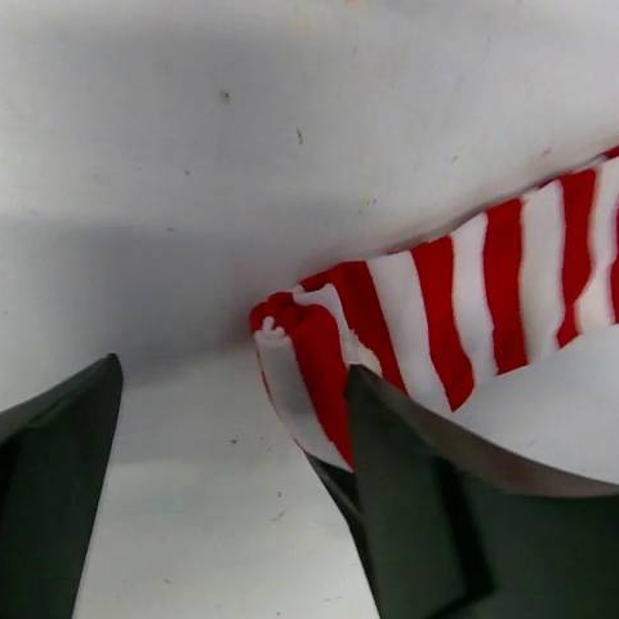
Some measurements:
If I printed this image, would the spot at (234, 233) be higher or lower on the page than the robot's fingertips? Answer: The spot at (234, 233) is higher in the image.
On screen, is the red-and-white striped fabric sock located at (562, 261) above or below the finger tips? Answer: In the image, the red-and-white striped fabric sock located at (562, 261) is above the finger tips.
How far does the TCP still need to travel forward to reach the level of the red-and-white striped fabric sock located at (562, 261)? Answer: Looks like 60 mm.
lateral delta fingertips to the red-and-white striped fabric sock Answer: About 126 mm right.
